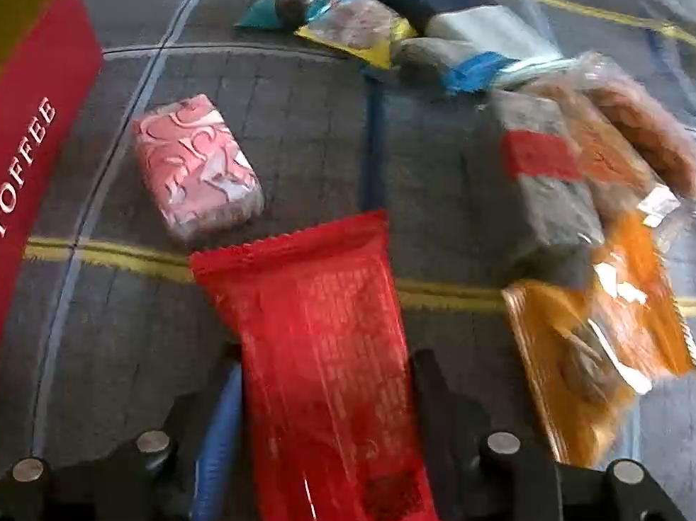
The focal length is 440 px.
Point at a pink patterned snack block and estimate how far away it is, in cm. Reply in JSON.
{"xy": [204, 188], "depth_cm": 12.7}
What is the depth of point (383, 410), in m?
0.105
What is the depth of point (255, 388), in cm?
10.8
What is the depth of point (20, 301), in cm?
12.9
